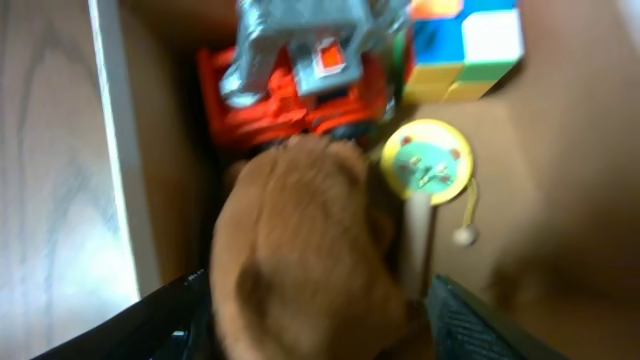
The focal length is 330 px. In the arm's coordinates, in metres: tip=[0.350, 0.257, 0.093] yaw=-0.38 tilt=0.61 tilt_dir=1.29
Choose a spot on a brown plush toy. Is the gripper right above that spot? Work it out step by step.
Brown plush toy: at (301, 251)
Going straight down, the gripper lands at: (319, 290)
Error right in the image ≈ -0.006 m
Error up in the image ≈ 0.013 m
Image right, in the arm's axes = (cos(yaw), sin(yaw)) = (cos(-0.38), sin(-0.38)) = (0.929, -0.371)
Image up, in the arm's axes = (-sin(yaw), cos(yaw)) = (0.371, 0.929)
Move = error right * image right + error up * image up = -0.006 * (0.929, -0.371) + 0.013 * (0.371, 0.929) = (-0.001, 0.014) m
Target = tip + move = (0.350, 0.257) + (-0.001, 0.014) = (0.349, 0.271) m
Distance to move = sqrt((-0.001)^2 + 0.014^2) = 0.014 m
Lined up (within 0.02 m)? 0.014 < 0.02, so yes
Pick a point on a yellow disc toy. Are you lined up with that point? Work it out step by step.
Yellow disc toy: at (429, 162)
Going straight down, the gripper lands at: (319, 290)
Error right in the image ≈ 0.059 m
Error up in the image ≈ 0.060 m
Image right, in the arm's axes = (cos(yaw), sin(yaw)) = (cos(-0.38), sin(-0.38)) = (0.929, -0.371)
Image up, in the arm's axes = (-sin(yaw), cos(yaw)) = (0.371, 0.929)
Move = error right * image right + error up * image up = 0.059 * (0.929, -0.371) + 0.060 * (0.371, 0.929) = (0.077, 0.034) m
Target = tip + move = (0.350, 0.257) + (0.077, 0.034) = (0.427, 0.291) m
Distance to move = sqrt(0.077^2 + 0.034^2) = 0.084 m
Lined up (within 0.02 m)? 0.084 >= 0.02, so no
